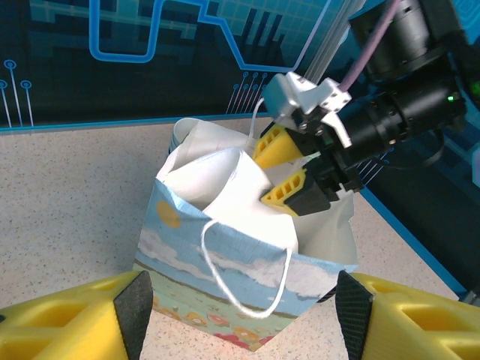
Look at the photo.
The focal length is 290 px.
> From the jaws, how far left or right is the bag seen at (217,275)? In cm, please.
Left 2.6 centimeters
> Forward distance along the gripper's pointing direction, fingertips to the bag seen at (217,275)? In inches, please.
Roughly 5.8 inches
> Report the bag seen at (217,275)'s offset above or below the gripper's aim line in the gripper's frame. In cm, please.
Down 14.4 centimeters
